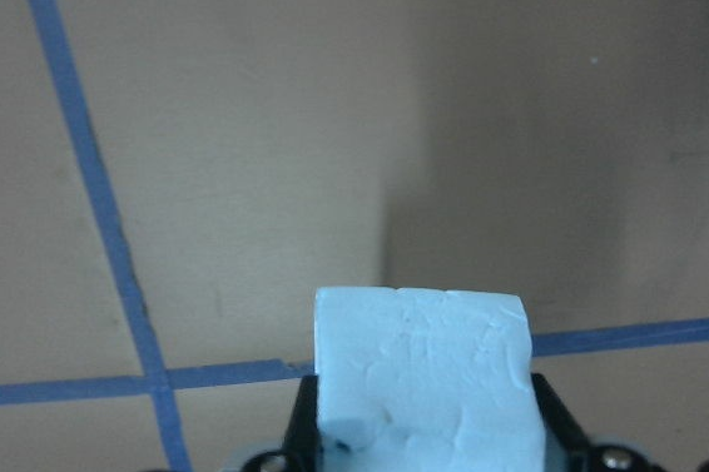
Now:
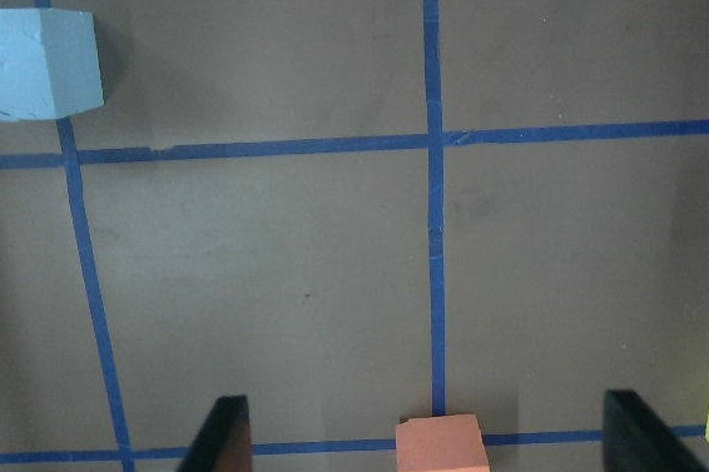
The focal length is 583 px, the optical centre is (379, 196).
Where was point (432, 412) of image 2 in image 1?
out of view
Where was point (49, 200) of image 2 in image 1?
[128, 440]
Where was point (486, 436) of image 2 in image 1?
out of view
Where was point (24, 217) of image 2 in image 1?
[93, 462]
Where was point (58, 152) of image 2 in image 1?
[135, 371]
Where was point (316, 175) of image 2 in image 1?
[559, 387]
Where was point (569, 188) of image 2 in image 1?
out of view
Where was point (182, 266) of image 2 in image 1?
out of view
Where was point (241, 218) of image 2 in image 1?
hidden
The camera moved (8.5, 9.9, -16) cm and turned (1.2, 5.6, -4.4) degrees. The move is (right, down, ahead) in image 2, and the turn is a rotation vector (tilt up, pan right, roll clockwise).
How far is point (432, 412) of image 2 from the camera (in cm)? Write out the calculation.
Same point in image 1: out of view, so can't triangulate
Depth by eye ~ 44.4 cm
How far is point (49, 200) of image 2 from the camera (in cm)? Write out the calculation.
Same point in image 1: (128, 440)
Lens distortion: small
Corrected for the turn = (128, 440) rotated by (-1.2, -5.6, 4.4) degrees = (35, 444)
Disparity in y = 444 - 200 = 244 px
Pixels from centre = 444 - 196 = 248 px
Depth = (focal length * move down - pixels from centre * move ahead) / disparity = (583 * 9.9 - 248 * (-16)) / 244 = (5771.7 - (-3968)) / 244 = 9739.7 / 244 = 39.9 cm
